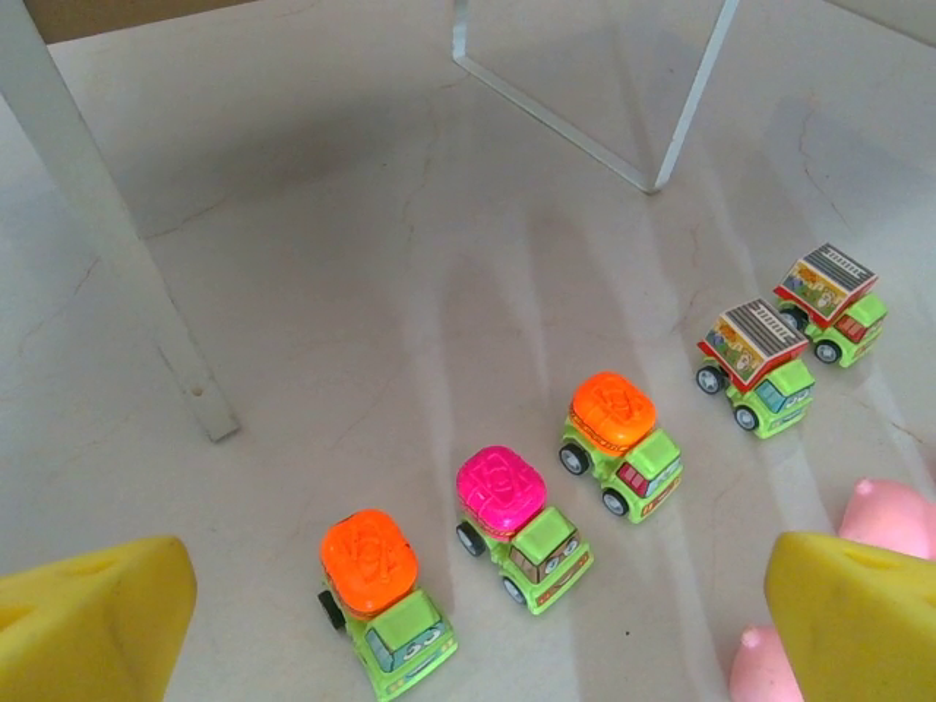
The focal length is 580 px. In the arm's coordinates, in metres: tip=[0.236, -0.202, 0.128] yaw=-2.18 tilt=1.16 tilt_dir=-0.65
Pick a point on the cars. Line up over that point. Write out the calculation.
Cars: pixel (622, 439)
Going straight down, the gripper lands at: (446, 697)
Error right in the picture ~ 0.059 m
Error up in the picture ~ 0.076 m
Picture right, in the arm's axes = (cos(yaw), sin(yaw)) = (cos(-2.18), sin(-2.18)) = (-0.572, -0.820)
Picture up, in the arm's axes = (-sin(yaw), cos(yaw)) = (0.820, -0.572)
Move = error right * picture right + error up * picture up = 0.059 * (-0.572, -0.820) + 0.076 * (0.820, -0.572) = (0.029, -0.092) m
New position = tip + move = (0.236, -0.202) + (0.029, -0.092) = (0.265, -0.294) m
Length of the move = sqrt(0.029**2 + (-0.092)**2) = 0.096 m
Already lined up (within 0.02 m)? 0.096 >= 0.02, so no
